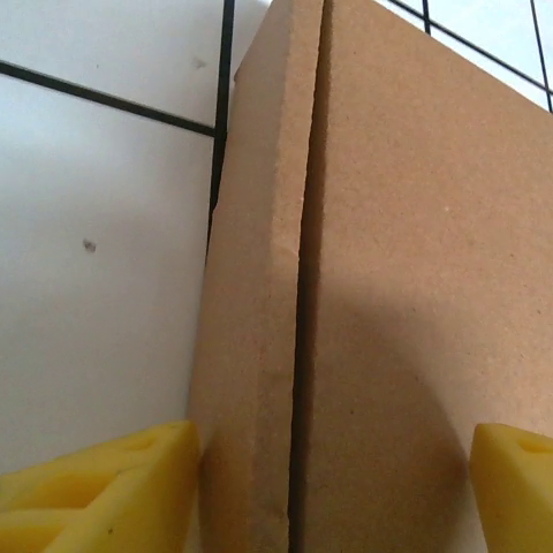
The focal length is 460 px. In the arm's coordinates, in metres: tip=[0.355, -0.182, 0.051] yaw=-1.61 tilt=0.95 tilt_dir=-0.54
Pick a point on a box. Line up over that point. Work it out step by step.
Box: at (482, 288)
Where the gripper would land: (336, 445)
Offset right in the image ~ 0.040 m
Offset up in the image ~ 0.038 m
Image right, in the arm's axes = (cos(yaw), sin(yaw)) = (cos(-1.61), sin(-1.61)) = (-0.039, -0.999)
Image up, in the arm's axes = (-sin(yaw), cos(yaw)) = (0.999, -0.039)
Move = offset right * image right + offset up * image up = 0.040 * (-0.039, -0.999) + 0.038 * (0.999, -0.039) = (0.036, -0.041) m
New position = tip + move = (0.355, -0.182) + (0.036, -0.041) = (0.391, -0.223) m
Length of the move = sqrt(0.036**2 + (-0.041)**2) = 0.055 m
Lined up before moving (within 0.02 m)? 0.055 >= 0.02, so no
